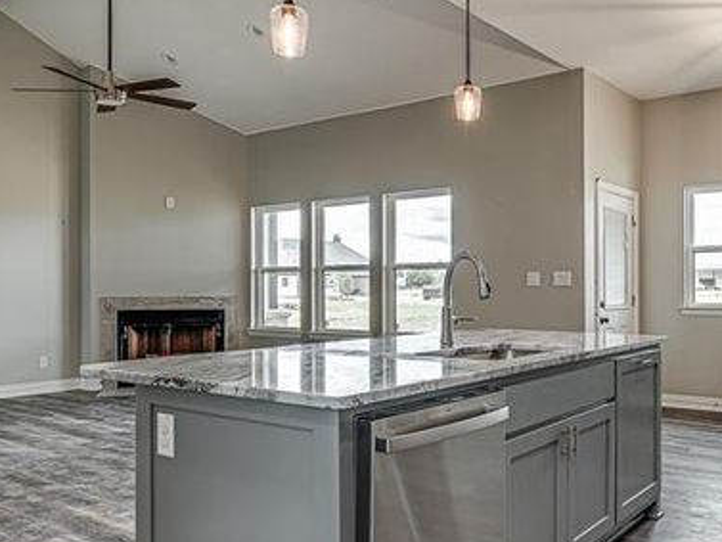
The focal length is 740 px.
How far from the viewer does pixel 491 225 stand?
6.89 m

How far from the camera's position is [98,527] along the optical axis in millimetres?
3811

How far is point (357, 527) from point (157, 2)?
6564mm

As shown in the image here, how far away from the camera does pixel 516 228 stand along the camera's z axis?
6651mm

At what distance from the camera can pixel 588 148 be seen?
20.1 feet

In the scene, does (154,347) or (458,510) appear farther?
(154,347)

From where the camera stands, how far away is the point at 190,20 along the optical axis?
7392mm

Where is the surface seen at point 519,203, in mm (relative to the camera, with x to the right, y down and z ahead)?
(1484, -601, 6628)

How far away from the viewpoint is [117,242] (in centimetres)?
877

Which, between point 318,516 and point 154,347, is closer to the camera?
point 318,516

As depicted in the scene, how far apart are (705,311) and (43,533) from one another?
5.36 metres

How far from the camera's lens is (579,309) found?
6.09 meters

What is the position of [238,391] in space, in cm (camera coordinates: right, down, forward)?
(-29, 30, 187)

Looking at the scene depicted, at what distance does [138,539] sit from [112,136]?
23.4 ft

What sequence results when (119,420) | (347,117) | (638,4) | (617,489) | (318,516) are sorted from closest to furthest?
1. (318,516)
2. (617,489)
3. (638,4)
4. (119,420)
5. (347,117)

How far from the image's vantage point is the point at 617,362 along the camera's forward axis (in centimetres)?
311

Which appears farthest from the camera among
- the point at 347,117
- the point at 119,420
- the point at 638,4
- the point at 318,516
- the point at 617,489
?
the point at 347,117

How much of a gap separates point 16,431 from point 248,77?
161 inches

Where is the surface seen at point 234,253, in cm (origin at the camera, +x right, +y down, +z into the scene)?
(-149, -19, 963)

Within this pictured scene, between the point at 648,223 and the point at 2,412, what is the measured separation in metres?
6.23

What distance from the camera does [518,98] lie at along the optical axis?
665 centimetres

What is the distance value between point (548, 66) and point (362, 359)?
4.53 meters

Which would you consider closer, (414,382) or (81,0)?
(414,382)
